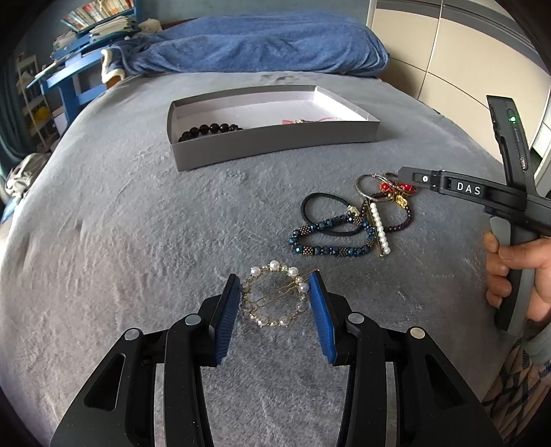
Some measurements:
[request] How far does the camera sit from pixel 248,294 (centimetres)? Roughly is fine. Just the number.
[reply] 13
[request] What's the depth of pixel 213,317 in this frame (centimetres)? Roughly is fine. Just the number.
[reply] 8
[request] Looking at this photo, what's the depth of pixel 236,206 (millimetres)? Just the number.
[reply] 181
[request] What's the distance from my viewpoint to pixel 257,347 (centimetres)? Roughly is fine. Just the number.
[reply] 11
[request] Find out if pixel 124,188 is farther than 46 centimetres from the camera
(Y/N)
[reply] N
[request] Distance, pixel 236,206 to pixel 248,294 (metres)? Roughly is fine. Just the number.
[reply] 0.08
